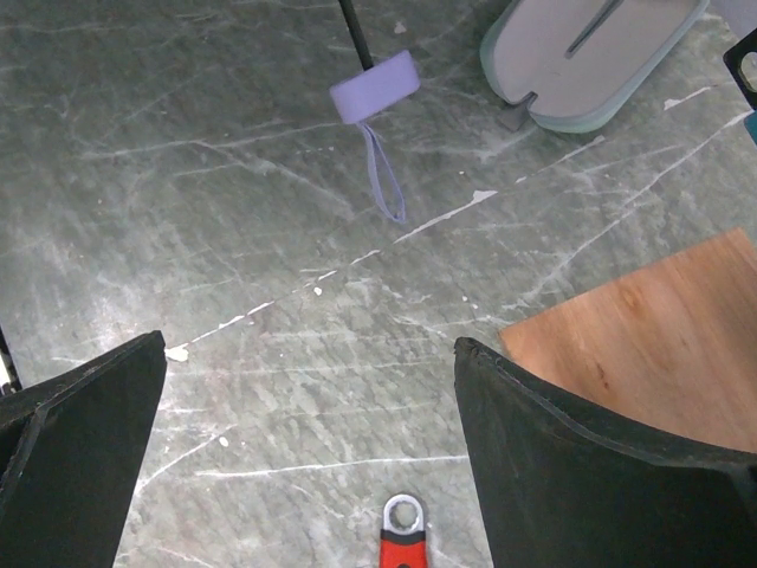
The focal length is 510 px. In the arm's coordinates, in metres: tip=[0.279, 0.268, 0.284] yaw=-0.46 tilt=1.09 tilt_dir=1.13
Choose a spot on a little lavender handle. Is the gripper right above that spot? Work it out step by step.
Little lavender handle: at (374, 86)
Going straight down, the gripper lands at: (332, 379)
Offset right in the picture ≈ 0.027 m
Offset up in the picture ≈ 0.159 m
Picture right, in the arm's axes = (cos(yaw), sin(yaw)) = (cos(-0.46), sin(-0.46)) = (0.896, -0.444)
Picture up, in the arm's axes = (-sin(yaw), cos(yaw)) = (0.444, 0.896)
Move = offset right × picture right + offset up × picture up = 0.027 × (0.896, -0.444) + 0.159 × (0.444, 0.896) = (0.095, 0.130) m
Goal = tip + move = (0.279, 0.268) + (0.095, 0.130) = (0.374, 0.398) m
Length of the move = √(0.095² + 0.130²) = 0.161 m
Lined up (within 0.02 m)? 0.161 ≥ 0.02, so no
